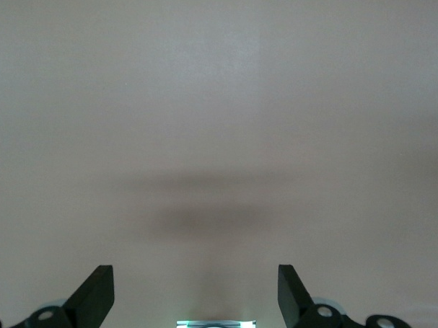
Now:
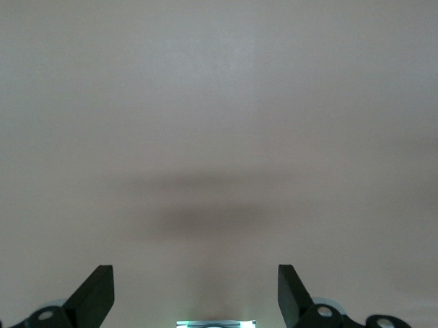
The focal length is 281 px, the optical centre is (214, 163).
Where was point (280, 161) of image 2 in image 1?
[282, 161]
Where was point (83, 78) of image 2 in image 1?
[86, 76]
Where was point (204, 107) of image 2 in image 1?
[207, 107]
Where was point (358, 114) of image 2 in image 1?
[360, 115]
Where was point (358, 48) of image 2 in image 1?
[361, 50]
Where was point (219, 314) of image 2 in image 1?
[219, 314]
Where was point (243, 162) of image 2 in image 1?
[245, 162]
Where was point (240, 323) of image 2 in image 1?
[240, 323]
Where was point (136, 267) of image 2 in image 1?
[136, 266]
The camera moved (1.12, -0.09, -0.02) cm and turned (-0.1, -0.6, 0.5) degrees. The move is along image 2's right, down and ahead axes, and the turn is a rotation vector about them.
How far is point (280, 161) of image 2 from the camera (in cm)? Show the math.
Same point in image 1: (282, 161)
Lens distortion: small
With the camera's turn undone = (282, 161) rotated by (0.1, 0.6, -0.5) degrees = (285, 160)
Parallax in x = 285 - 280 = 5 px, too small to triangulate
Estimated depth ≈ 60.6 cm
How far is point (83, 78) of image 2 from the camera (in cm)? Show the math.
Same point in image 1: (86, 76)
Lens distortion: small
With the camera's turn undone = (86, 76) rotated by (0.1, 0.6, -0.5) degrees = (89, 77)
Parallax in x = 89 - 83 = 6 px, too small to triangulate
Estimated depth ≈ 56.7 cm
